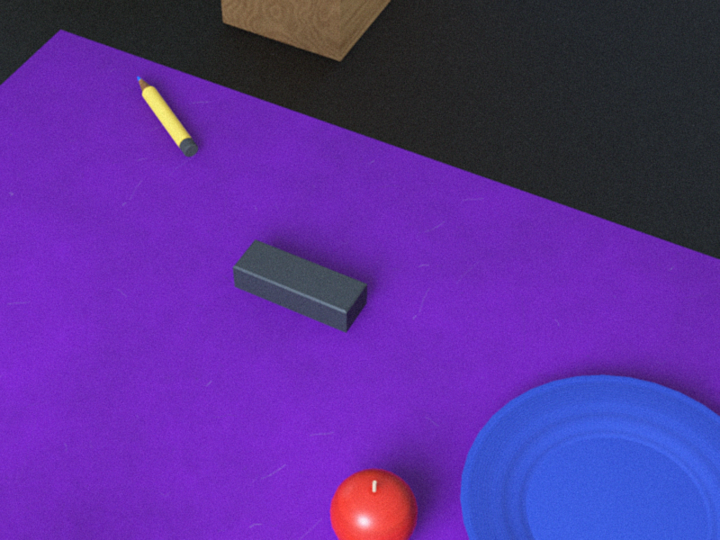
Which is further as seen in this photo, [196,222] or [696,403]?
[196,222]

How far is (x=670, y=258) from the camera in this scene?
111.2 centimetres

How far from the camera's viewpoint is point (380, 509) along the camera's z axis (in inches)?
34.78

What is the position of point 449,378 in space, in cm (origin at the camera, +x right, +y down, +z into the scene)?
(7.0, 8.5, 102.5)

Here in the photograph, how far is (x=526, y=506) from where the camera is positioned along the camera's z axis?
944mm

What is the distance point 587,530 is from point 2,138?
2.102ft

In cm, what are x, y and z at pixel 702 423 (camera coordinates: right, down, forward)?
(25.5, 11.4, 98.0)

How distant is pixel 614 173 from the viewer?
7.508 ft

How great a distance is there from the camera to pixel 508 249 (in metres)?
1.12

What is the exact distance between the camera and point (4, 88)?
1.25 metres

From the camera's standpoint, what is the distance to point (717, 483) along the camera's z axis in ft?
3.12

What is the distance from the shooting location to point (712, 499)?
94.6 cm

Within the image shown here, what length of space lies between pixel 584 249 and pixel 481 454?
243 mm

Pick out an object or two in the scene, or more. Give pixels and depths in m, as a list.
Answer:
- marker (168, 119): 1.206 m

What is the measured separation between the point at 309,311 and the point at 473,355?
0.14 meters

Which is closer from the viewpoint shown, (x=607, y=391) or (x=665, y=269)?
(x=607, y=391)

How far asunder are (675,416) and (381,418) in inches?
8.71

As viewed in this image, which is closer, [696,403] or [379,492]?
[379,492]
